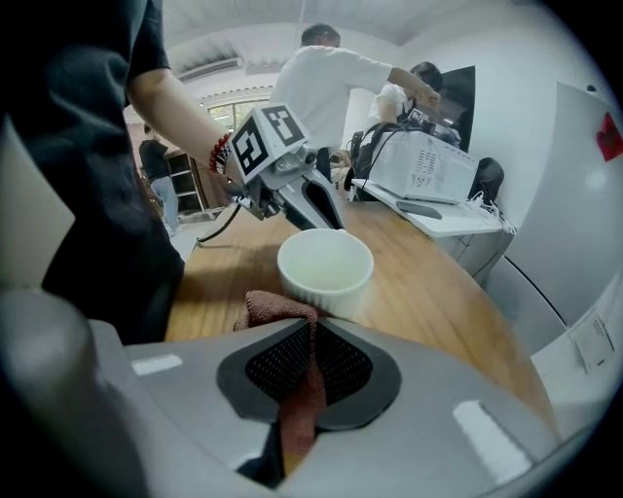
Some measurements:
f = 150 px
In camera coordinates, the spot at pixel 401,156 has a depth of 46 cm.
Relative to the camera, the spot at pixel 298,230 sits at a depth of 37 cm.
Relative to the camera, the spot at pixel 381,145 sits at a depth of 56 cm.
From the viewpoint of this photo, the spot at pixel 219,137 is 15 cm away.
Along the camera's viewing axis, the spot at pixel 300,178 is 19 cm out.
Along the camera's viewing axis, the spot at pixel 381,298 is 21 cm out.
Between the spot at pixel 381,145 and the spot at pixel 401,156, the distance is 16 cm.
